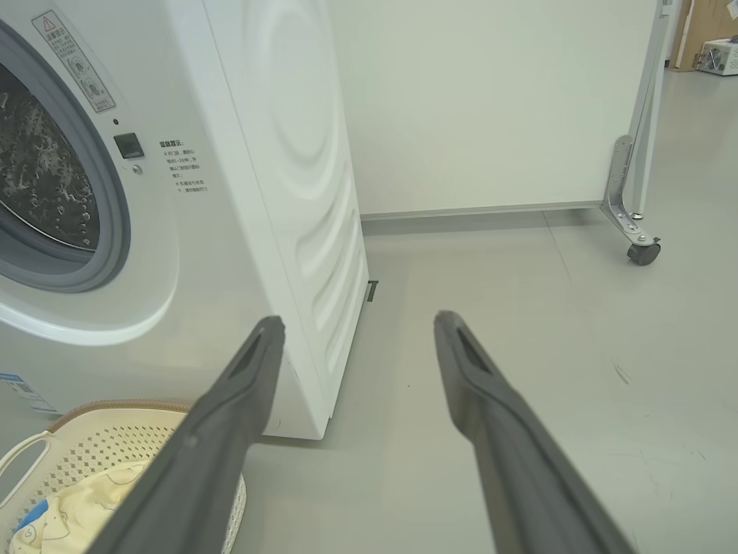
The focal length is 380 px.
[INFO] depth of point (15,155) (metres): 0.46
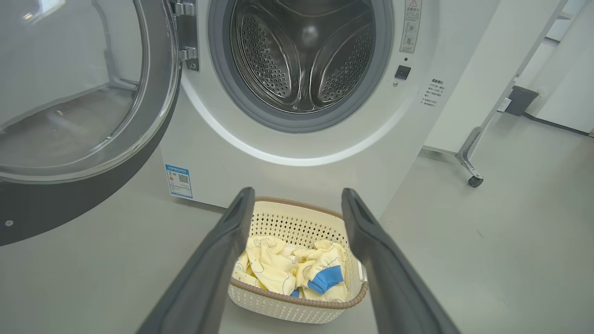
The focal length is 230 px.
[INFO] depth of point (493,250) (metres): 0.75
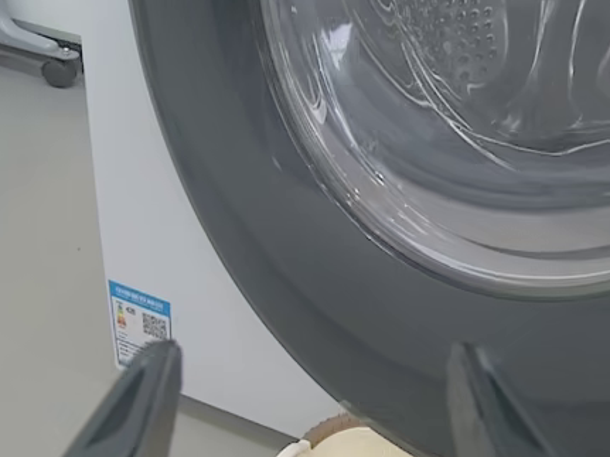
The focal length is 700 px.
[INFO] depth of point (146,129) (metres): 0.52
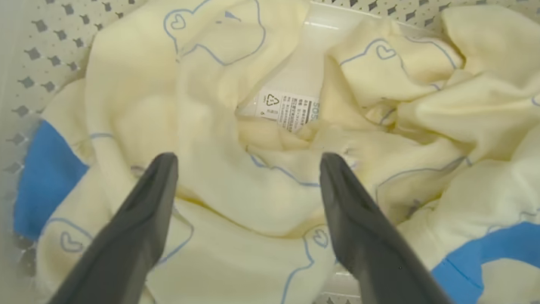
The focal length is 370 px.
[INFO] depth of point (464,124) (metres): 0.18
